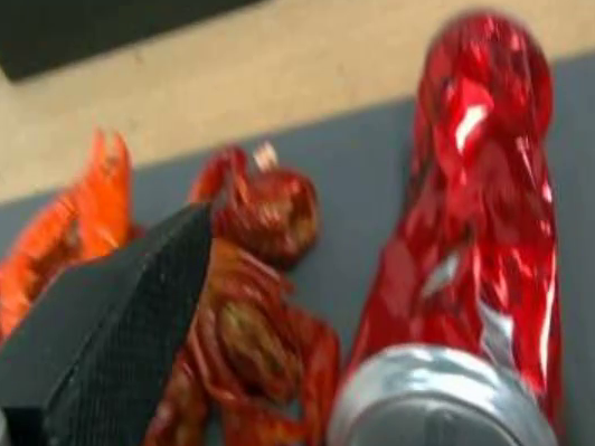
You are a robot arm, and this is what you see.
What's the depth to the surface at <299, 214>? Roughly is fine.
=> roughly 9 inches
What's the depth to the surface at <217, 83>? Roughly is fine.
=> roughly 14 inches
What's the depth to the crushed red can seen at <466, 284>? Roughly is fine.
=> roughly 5 inches
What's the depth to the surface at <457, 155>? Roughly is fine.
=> roughly 6 inches
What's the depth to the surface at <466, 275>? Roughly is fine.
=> roughly 5 inches
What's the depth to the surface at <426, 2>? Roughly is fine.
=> roughly 13 inches
